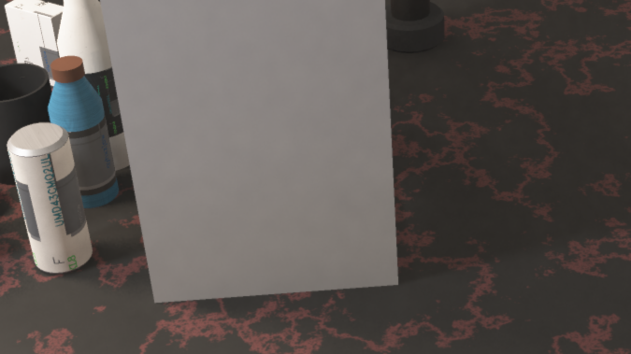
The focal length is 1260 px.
How far away from the viewer does the bottle at <83, 131> sit?
A: 118.5 centimetres B: 47.4 centimetres C: 74.9 centimetres D: 30.0 centimetres
Answer: A
Is the mug at <7, 112> farther from the camera than point <300, 152>, or is it the other way around?
A: point <300, 152> B: the mug at <7, 112>
Answer: B
camera to point <157, 296> distance pls
A: 163.6 centimetres B: 109.7 centimetres C: 73.5 centimetres
Answer: B
Does point <272, 201> sit beyond the 40 centimetres mark from the camera?
A: Yes B: No
Answer: A
Estimate the true distance between point <250, 186> and the bottle at <83, 131>.
A: 5.7 centimetres B: 22.8 centimetres C: 11.4 centimetres
Answer: B
depth of the can at <50, 197>
A: 109.6 centimetres B: 40.2 centimetres C: 66.4 centimetres D: 180.8 centimetres
Answer: A
From this vantage point, how far off is point <288, 168>?
A: 50.6 centimetres B: 102.8 centimetres
Answer: B
I want to know how far point <612, 325> is from the camera.
A: 152.6 centimetres B: 103.2 centimetres C: 69.8 centimetres
Answer: B
